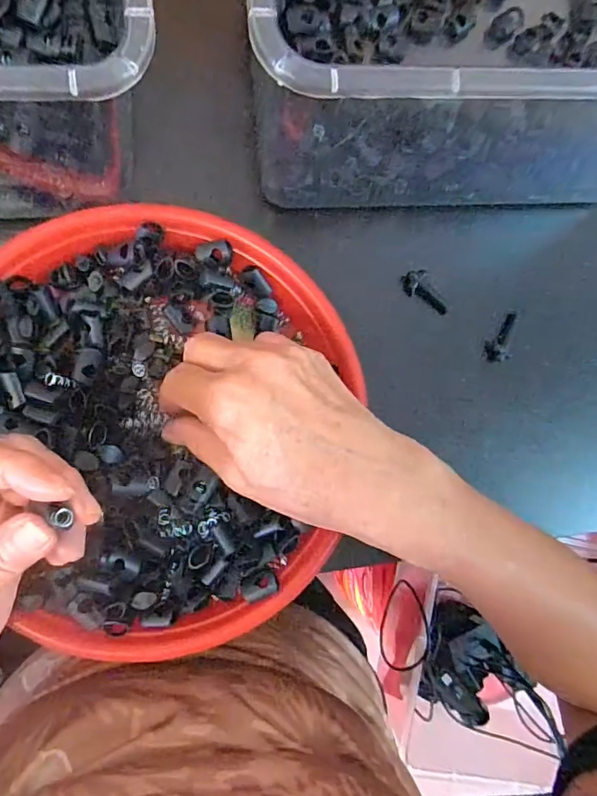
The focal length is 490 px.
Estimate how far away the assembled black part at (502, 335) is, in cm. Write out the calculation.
Edges: (510, 311), (497, 362)
Actual span ≈ 3.5 cm
Span in pixels = sqrt((510 - 497)^2 + (362 - 311)^2) = 53 px
Distance = focal length * actual span / span in pixels = 490 * 3.5 / 53 = 32.4 cm
